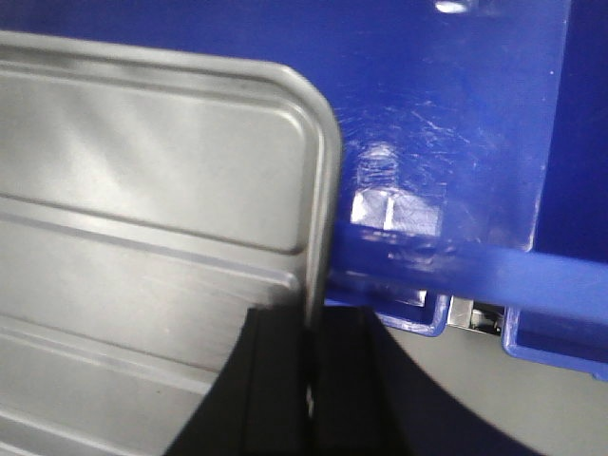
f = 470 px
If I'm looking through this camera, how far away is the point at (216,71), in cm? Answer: About 11.7 cm.
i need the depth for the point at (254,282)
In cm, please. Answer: About 12.5 cm.
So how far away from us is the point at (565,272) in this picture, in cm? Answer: About 11.1 cm.
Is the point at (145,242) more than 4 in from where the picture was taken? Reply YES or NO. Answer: YES.
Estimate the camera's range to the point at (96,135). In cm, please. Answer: About 13.2 cm.
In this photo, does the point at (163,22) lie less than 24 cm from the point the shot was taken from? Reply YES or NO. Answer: NO.
